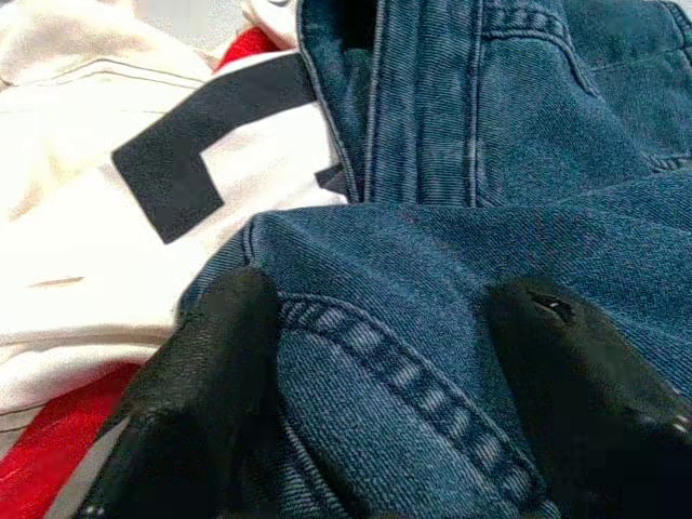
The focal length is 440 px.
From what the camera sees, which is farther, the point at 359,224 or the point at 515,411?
the point at 359,224

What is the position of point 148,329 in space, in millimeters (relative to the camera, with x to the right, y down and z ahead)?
(-47, 16, 104)

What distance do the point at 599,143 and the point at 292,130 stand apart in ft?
0.31

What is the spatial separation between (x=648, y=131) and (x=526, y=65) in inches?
2.59

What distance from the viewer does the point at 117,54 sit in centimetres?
20.4

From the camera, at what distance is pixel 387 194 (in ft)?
0.40

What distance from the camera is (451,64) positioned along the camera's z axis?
0.424 feet

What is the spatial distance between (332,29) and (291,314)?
0.343 feet

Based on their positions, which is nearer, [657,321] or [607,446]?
[607,446]

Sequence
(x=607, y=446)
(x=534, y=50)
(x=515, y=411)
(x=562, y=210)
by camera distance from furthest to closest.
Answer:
1. (x=534, y=50)
2. (x=562, y=210)
3. (x=515, y=411)
4. (x=607, y=446)

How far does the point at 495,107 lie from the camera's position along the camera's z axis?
0.437 feet

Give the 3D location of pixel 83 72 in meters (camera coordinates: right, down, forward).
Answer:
(-0.121, -0.087, 0.201)

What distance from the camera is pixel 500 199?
127 millimetres

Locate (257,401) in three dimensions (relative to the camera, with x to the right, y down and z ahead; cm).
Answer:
(-1.7, 2.6, 8.4)

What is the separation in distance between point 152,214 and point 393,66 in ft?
0.27

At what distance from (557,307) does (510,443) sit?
2.6 cm

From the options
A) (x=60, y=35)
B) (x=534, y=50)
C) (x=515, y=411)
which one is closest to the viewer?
(x=515, y=411)

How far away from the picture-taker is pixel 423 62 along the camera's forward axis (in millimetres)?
129

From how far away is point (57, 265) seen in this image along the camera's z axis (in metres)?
0.12

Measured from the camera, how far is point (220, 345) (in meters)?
0.07

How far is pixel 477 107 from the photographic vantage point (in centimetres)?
13.2

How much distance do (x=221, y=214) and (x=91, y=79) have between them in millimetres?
124
